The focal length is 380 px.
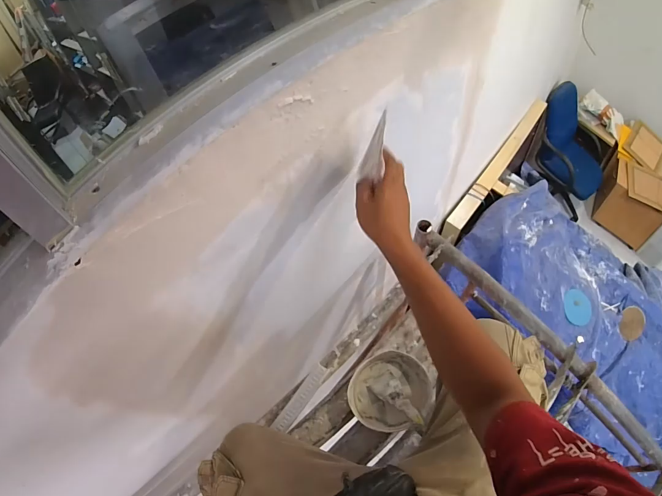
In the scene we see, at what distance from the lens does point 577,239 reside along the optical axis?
1.546 m

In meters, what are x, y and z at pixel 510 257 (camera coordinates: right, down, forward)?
(0.691, 0.024, 1.337)

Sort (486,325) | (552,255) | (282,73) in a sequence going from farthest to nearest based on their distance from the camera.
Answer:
(552,255) > (486,325) > (282,73)

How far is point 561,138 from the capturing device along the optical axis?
2.542 m

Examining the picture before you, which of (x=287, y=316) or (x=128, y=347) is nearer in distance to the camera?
(x=128, y=347)

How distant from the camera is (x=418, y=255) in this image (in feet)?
1.573

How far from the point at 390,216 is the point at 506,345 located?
29.1 centimetres

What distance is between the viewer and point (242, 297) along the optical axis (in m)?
0.643

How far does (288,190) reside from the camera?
569 millimetres

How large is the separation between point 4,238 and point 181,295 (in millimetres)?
271

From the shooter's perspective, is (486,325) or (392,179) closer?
(392,179)

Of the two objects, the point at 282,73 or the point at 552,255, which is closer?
the point at 282,73

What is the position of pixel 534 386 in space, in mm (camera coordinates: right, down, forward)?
(325, 206, 502)

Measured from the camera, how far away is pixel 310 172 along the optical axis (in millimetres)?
590

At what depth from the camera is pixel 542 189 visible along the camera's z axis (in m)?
1.641

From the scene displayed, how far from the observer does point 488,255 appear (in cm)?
137.3

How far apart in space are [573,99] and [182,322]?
3.490 m

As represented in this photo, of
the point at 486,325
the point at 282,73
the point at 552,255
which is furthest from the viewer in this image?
the point at 552,255

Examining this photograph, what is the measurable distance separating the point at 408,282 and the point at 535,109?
7.869 ft

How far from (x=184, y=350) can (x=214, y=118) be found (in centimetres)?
40.5

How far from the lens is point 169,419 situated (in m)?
0.702

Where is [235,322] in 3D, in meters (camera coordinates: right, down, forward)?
(-0.177, 0.137, 0.678)

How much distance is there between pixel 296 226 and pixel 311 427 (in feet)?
1.426
